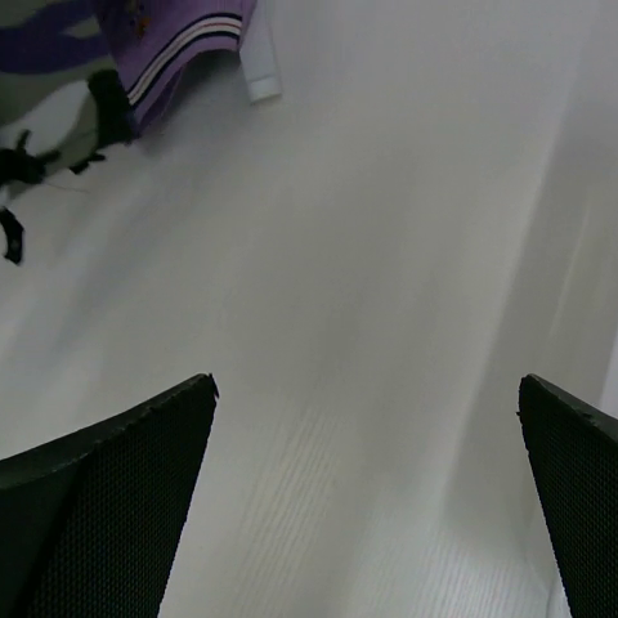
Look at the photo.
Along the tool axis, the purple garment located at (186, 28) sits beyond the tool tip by 36.7 cm.
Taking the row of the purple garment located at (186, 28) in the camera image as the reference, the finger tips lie below it.
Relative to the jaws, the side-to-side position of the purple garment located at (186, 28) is 15.2 cm to the left.
